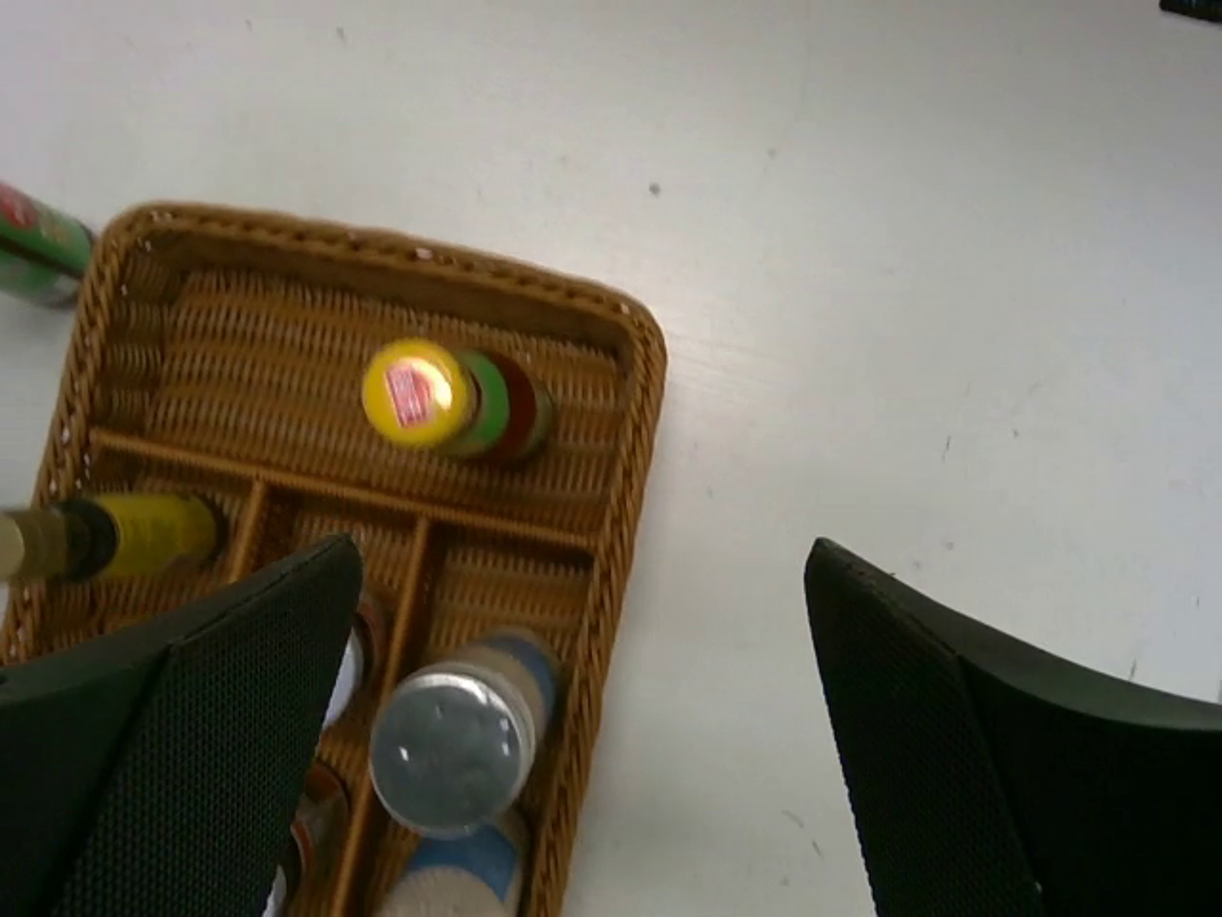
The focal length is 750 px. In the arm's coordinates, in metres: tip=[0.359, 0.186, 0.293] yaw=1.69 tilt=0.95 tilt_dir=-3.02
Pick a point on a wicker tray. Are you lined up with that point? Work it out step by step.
Wicker tray: at (231, 325)
Going straight down, the gripper lands at: (596, 532)
Gap right in the image ≈ -0.209 m
Gap up in the image ≈ 0.113 m
Image right, in the arm's axes = (cos(yaw), sin(yaw)) = (cos(1.69), sin(1.69)) = (-0.119, 0.993)
Image up, in the arm's axes = (-sin(yaw), cos(yaw)) = (-0.993, -0.119)
Move = gap right × image right + gap up × image up = -0.209 × (-0.119, 0.993) + 0.113 × (-0.993, -0.119) = (-0.087, -0.221) m
Target = tip + move = (0.359, 0.186) + (-0.087, -0.221) = (0.272, -0.035) m
Length of the move = √((-0.087)² + (-0.221)²) = 0.238 m
Lined up (within 0.02 m)? 0.238 ≥ 0.02, so no
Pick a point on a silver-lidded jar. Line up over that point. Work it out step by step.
Silver-lidded jar: at (461, 726)
Going straight down, the gripper lands at: (596, 532)
Gap right in the image ≈ -0.047 m
Gap up in the image ≈ -0.069 m
Image right, in the arm's axes = (cos(yaw), sin(yaw)) = (cos(1.69), sin(1.69)) = (-0.119, 0.993)
Image up, in the arm's axes = (-sin(yaw), cos(yaw)) = (-0.993, -0.119)
Move = gap right × image right + gap up × image up = -0.047 × (-0.119, 0.993) + (-0.069) × (-0.993, -0.119) = (0.074, -0.038) m
Target = tip + move = (0.359, 0.186) + (0.074, -0.038) = (0.433, 0.148) m
Length of the move = √(0.074² + (-0.038)²) = 0.083 m
Lined up already (within 0.02 m)? 0.083 ≥ 0.02, so no
